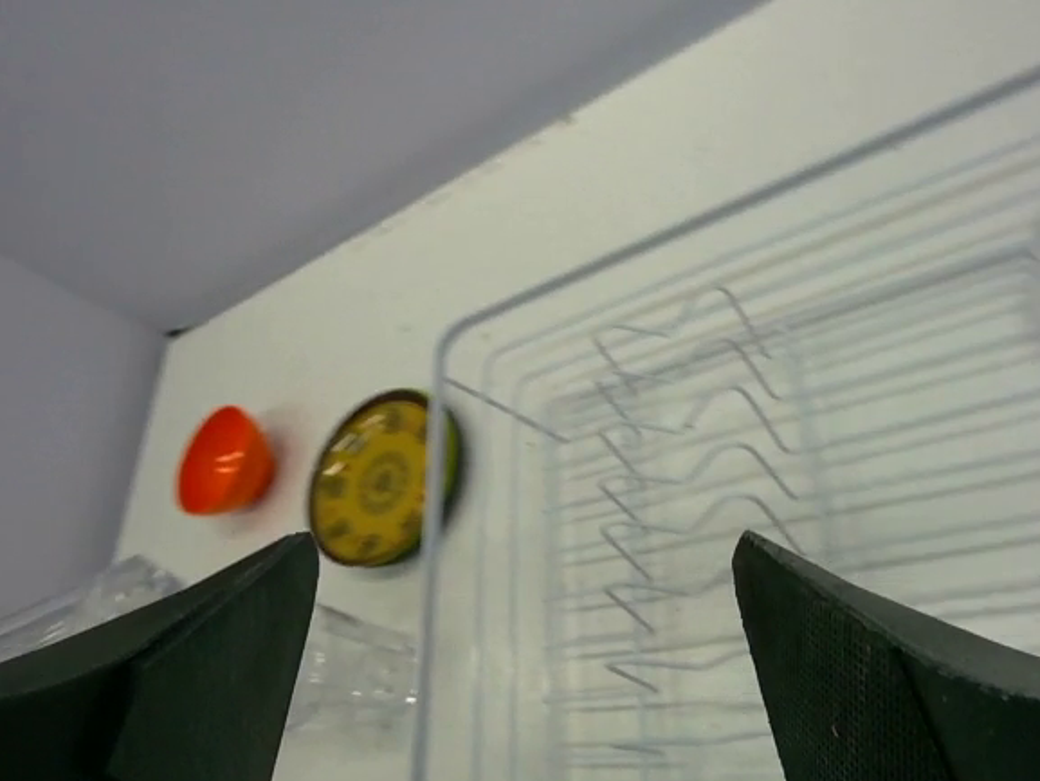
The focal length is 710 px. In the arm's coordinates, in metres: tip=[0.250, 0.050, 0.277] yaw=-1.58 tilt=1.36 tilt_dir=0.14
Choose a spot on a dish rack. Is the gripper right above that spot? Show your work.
Dish rack: at (855, 386)
Where the gripper would land: (839, 671)
Offset right in the image ≈ 0.036 m
Offset up in the image ≈ 0.151 m
Image right, in the arm's axes = (cos(yaw), sin(yaw)) = (cos(-1.58), sin(-1.58)) = (-0.009, -1.000)
Image up, in the arm's axes = (-sin(yaw), cos(yaw)) = (1.000, -0.009)
Move = offset right × image right + offset up × image up = 0.036 × (-0.009, -1.000) + 0.151 × (1.000, -0.009) = (0.151, -0.037) m
Goal = tip + move = (0.250, 0.050) + (0.151, -0.037) = (0.401, 0.013) m
Length of the move = √(0.151² + (-0.037)²) = 0.155 m
Lined up (within 0.02 m)? 0.155 ≥ 0.02, so no
